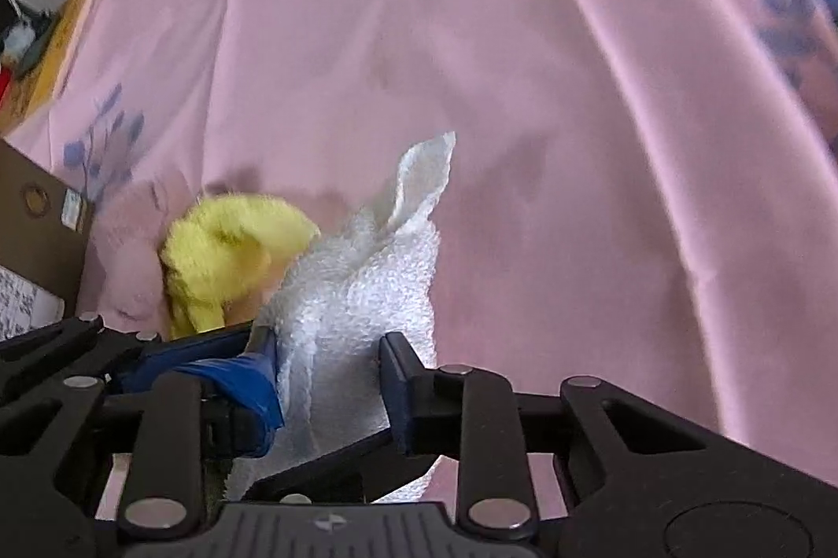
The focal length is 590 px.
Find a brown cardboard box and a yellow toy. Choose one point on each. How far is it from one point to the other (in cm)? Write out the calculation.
Brown cardboard box: at (8, 229), depth ≈ 36.6 cm
Yellow toy: at (230, 246), depth ≈ 27.6 cm
Difference across the image ≈ 17.9 cm
Depth difference = 36.6 - 27.6 = 9.0 cm
Distance = √(difference across the image² + depth difference²) = √(17.9² + 9.0²) = 20.0 cm
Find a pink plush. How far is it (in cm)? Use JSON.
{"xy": [121, 285], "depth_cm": 26.2}
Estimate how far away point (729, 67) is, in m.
0.21
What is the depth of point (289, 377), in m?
0.13
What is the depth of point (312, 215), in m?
0.31
